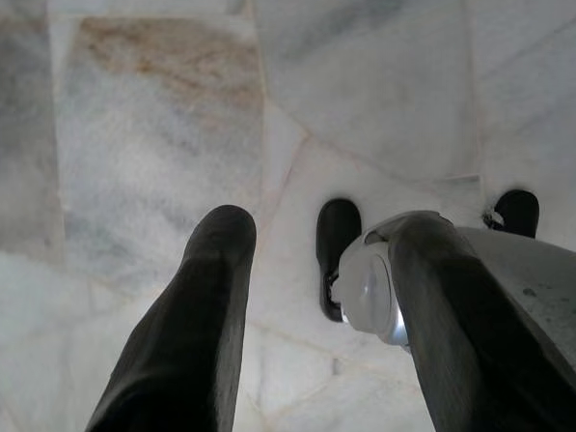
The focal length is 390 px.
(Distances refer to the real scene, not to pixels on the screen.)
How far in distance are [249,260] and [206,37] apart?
0.575m

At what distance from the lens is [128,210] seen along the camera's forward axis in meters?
0.629

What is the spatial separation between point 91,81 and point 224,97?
0.673 feet

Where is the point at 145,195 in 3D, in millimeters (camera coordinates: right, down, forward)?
(-228, -32, 625)

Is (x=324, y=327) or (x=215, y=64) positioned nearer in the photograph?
(x=215, y=64)

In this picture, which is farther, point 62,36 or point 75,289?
point 75,289

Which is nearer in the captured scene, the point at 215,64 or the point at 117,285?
the point at 215,64

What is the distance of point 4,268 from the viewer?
2.115ft

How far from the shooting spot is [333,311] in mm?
623

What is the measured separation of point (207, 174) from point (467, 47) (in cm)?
44.4

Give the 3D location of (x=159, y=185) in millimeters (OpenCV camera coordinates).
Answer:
(-204, -49, 622)

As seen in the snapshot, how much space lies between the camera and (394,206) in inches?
24.61

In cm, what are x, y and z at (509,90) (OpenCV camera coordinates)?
(34.5, -19.5, 59.9)

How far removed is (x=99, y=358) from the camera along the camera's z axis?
67.2 centimetres

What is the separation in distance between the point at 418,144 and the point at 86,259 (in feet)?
1.861

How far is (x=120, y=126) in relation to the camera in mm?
609

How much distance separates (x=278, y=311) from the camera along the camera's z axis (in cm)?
64.9

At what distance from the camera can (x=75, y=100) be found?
604mm

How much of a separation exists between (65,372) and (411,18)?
0.812 m

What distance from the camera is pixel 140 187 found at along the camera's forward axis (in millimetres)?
623

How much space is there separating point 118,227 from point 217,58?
31.0 centimetres
